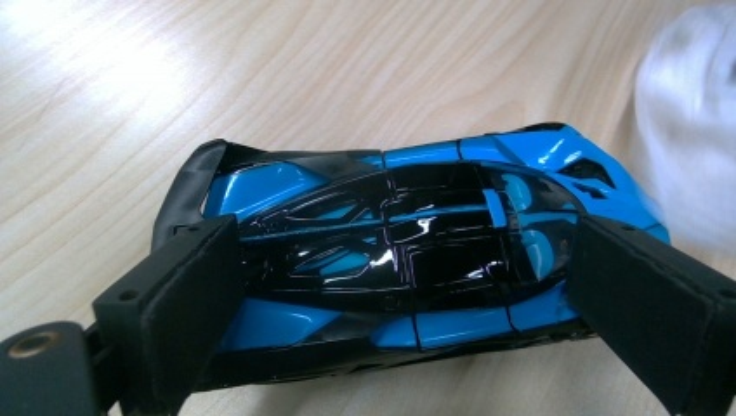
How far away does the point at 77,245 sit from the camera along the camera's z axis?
0.132 m

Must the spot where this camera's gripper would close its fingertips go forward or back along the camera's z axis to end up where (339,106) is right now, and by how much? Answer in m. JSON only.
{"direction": "forward", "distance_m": 0.049}

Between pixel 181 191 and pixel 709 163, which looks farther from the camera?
pixel 709 163

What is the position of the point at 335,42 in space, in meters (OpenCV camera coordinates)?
(-0.016, -0.080, 0.182)

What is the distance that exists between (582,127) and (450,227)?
98mm

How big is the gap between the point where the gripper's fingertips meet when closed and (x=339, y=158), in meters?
0.029

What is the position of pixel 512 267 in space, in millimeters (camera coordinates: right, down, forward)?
(38, 16, 99)

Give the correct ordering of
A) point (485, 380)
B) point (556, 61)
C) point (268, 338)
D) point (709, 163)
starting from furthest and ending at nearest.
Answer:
point (556, 61), point (709, 163), point (485, 380), point (268, 338)

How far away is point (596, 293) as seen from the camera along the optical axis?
8.1 cm

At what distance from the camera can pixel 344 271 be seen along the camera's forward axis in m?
0.087

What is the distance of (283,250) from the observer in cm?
8.8

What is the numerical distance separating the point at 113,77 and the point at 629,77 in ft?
0.777

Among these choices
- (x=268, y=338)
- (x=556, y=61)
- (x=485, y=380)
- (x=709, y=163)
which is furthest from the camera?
(x=556, y=61)

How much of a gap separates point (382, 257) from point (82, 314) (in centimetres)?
10.4

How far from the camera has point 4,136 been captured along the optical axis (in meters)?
0.154

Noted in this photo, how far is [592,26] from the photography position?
0.619 feet

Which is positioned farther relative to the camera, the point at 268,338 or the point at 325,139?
the point at 325,139

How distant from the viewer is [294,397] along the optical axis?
4.31 inches

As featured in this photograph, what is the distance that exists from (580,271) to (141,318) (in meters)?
0.087

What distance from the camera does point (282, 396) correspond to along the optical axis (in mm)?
110

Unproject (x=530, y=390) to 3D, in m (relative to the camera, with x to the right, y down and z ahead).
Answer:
(0.048, 0.054, 0.110)

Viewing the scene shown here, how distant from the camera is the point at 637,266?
0.069 m

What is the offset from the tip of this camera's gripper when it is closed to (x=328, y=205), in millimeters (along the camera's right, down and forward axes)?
(-19, -8, -20)

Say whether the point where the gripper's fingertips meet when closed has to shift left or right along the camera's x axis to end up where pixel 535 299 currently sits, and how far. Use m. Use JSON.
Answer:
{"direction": "right", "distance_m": 0.033}

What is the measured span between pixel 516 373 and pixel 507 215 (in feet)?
0.161

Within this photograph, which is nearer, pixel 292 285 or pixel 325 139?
pixel 292 285

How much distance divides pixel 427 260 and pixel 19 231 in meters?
0.145
